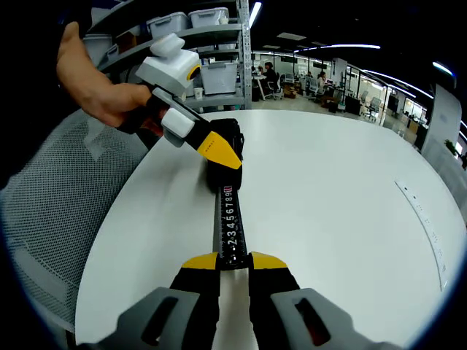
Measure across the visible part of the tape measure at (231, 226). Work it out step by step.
Physical span ~ 2.4 cm
Edge pixels: (216, 228), (242, 226)
Apparent span = sqrt((242 - 216)**2 + (228 - 226)**2) = 26 px
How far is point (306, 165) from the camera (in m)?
0.26
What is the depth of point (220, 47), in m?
1.51
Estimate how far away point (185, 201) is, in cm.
20.8
